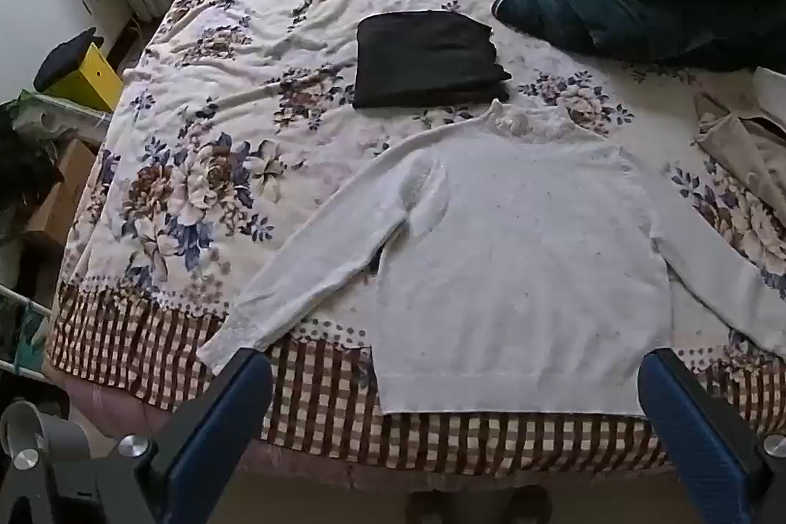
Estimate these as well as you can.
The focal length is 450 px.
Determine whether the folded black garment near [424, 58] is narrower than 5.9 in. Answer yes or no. No
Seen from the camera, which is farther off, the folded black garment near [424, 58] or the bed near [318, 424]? The folded black garment
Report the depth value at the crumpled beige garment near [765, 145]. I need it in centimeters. 72.9 cm
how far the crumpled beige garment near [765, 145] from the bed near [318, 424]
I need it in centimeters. 94.5 cm
